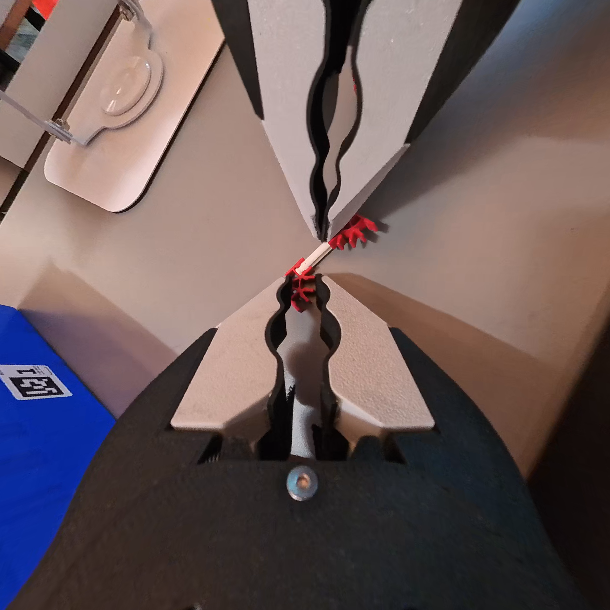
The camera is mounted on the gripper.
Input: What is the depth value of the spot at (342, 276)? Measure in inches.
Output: 5.9 in.
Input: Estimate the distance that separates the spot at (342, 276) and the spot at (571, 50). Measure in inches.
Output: 6.5 in.
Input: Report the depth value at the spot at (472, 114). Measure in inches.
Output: 5.7 in.
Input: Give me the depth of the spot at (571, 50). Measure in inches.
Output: 5.3 in.
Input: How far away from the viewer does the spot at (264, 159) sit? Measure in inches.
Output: 7.3 in.
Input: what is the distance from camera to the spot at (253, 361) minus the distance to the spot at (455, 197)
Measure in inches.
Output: -2.3 in.
